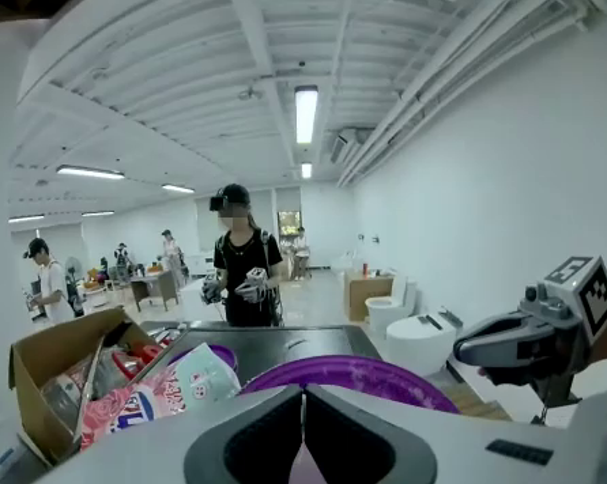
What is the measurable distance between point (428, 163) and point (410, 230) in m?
0.851

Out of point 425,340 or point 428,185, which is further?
point 428,185

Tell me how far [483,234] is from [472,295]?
0.501 meters

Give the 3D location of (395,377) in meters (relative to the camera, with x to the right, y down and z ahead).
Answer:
(0.079, 0.110, 0.139)

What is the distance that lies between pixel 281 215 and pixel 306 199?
2.311ft

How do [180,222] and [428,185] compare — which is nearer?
[428,185]

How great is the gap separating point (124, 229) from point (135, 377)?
215.49 inches

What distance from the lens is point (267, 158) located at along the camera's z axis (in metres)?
4.140

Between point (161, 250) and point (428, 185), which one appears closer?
point (428, 185)

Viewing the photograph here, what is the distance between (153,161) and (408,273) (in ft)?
14.443

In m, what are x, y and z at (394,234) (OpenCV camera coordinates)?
(1.372, -0.143, 3.024)

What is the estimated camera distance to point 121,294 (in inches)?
129.05

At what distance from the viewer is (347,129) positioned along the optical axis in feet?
9.722

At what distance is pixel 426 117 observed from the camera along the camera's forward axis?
179.0cm

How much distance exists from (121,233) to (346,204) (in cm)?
543.4

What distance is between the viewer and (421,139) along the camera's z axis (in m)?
2.189

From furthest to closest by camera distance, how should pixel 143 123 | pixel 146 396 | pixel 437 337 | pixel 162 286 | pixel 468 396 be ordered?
pixel 162 286
pixel 143 123
pixel 437 337
pixel 468 396
pixel 146 396

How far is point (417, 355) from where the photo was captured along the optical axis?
1429 millimetres

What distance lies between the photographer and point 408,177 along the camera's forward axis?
2.563 metres

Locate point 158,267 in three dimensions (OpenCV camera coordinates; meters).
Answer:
(-2.817, 0.393, 3.481)

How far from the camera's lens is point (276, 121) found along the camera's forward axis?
2330 millimetres

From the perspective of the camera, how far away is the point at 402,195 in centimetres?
276.0

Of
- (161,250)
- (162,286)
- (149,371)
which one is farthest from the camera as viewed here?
(161,250)
